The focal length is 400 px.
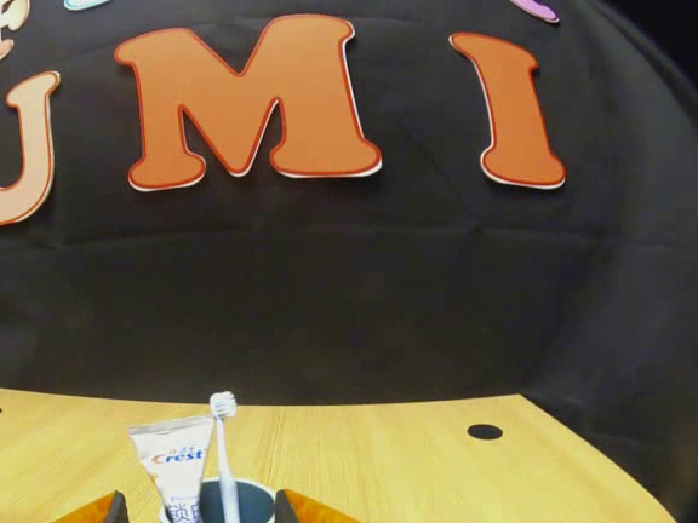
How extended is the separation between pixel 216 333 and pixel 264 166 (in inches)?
11.60

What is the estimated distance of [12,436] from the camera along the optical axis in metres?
0.339

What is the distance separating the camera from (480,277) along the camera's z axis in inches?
22.25

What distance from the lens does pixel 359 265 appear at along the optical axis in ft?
1.821

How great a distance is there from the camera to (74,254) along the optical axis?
20.60 inches

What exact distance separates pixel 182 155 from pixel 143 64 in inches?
7.68

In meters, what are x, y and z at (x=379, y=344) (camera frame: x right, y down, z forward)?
(0.050, 0.137, 0.579)

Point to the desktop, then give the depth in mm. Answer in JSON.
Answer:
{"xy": [446, 489], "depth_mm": 334}

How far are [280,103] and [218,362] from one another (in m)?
0.458

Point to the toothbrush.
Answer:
(224, 465)

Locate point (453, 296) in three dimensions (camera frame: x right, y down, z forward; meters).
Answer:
(0.160, 0.050, 0.570)

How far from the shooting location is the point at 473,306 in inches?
22.60

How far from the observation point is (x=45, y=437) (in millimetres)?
362

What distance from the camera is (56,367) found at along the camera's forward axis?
0.550 m

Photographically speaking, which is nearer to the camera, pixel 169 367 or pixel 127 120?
pixel 127 120

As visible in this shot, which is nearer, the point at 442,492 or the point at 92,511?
the point at 92,511

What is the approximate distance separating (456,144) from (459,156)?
0.020m

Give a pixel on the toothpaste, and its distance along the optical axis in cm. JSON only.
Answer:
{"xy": [173, 471], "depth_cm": 15.5}

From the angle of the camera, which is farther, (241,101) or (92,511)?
(241,101)

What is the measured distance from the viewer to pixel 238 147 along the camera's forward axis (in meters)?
0.514
